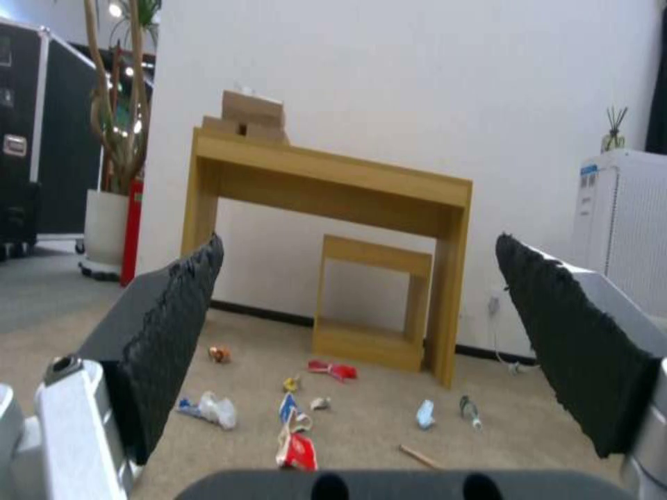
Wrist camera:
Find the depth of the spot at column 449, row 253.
Its depth is about 1.702 m.
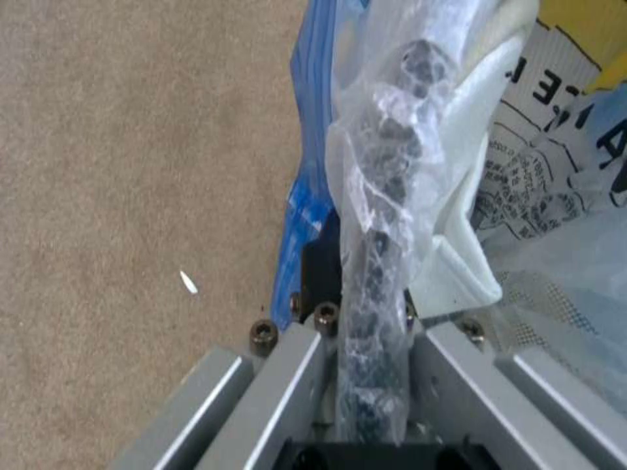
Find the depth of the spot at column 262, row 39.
Its depth is about 0.451 m.
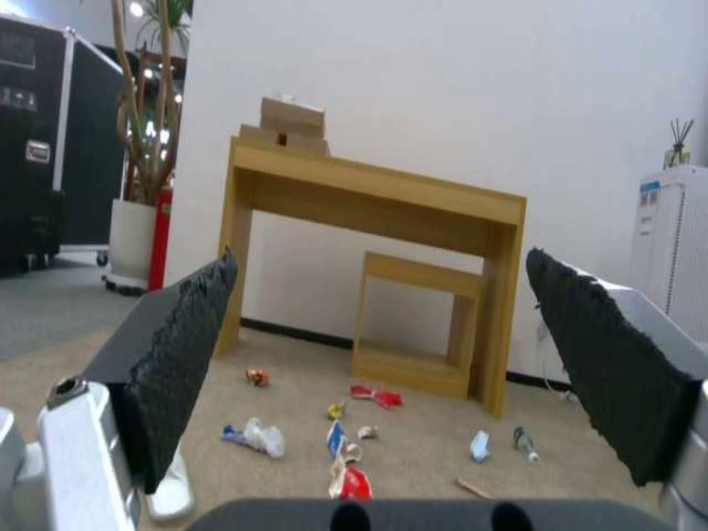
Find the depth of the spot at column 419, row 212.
Its depth is about 1.902 m.
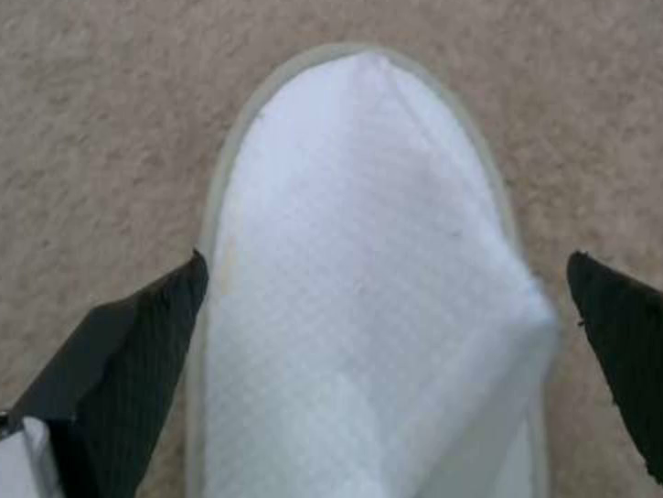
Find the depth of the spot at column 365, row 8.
Its depth is about 0.208 m.
